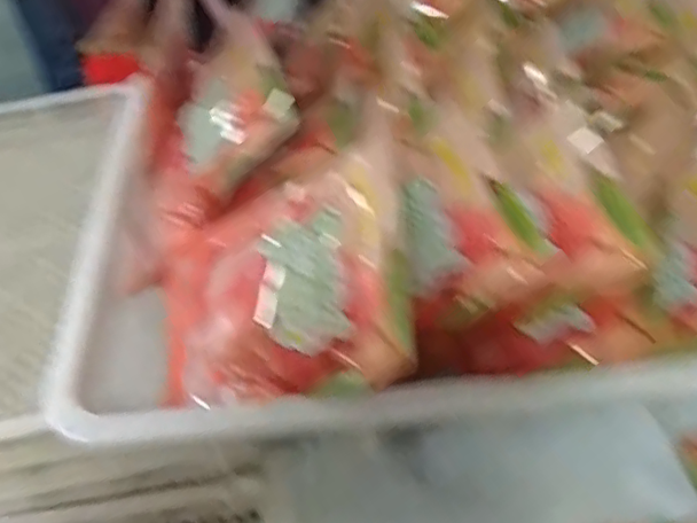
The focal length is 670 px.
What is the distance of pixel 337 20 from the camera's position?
2.134 feet

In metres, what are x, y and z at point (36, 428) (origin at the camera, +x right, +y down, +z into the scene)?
(-0.274, 0.146, 0.575)

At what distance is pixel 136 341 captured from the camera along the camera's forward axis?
22.90 inches

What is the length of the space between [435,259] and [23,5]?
1822 millimetres

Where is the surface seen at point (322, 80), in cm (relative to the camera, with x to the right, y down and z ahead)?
(-2.1, -14.8, 54.9)

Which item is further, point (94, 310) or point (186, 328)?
point (94, 310)

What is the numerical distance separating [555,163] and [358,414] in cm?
21.1

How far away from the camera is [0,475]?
0.606m

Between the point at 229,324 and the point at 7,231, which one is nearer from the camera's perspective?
the point at 229,324

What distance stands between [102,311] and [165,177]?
12.6 cm

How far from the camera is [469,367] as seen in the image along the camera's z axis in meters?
0.437

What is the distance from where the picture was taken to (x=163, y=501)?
2.219ft

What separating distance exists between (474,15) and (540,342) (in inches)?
13.13

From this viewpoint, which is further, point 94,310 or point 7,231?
point 7,231

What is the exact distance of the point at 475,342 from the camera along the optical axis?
0.428m

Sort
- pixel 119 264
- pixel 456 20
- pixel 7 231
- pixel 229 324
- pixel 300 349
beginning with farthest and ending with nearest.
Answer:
1. pixel 7 231
2. pixel 456 20
3. pixel 119 264
4. pixel 229 324
5. pixel 300 349

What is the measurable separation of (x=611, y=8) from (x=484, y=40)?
143 millimetres

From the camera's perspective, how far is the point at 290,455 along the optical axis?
1.532ft

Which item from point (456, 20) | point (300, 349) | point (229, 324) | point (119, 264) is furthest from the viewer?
point (456, 20)

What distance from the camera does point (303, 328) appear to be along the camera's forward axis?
1.375ft

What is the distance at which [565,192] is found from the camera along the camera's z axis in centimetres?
43.1

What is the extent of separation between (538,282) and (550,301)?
1.6cm

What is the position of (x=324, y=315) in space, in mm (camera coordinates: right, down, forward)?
(-15, 34, 414)
